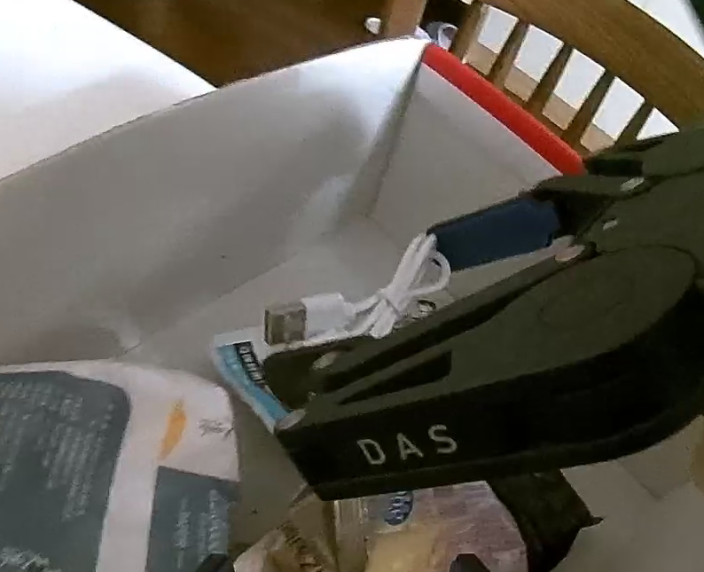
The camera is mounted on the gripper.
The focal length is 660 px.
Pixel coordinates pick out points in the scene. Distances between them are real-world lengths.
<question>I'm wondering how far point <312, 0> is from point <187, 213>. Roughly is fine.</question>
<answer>About 213 cm.</answer>
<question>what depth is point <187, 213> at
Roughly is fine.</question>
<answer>About 24 cm.</answer>
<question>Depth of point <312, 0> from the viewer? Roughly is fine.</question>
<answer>About 214 cm.</answer>
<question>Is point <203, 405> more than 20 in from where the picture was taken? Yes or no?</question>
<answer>No.</answer>
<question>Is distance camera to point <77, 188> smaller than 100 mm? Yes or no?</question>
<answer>No.</answer>
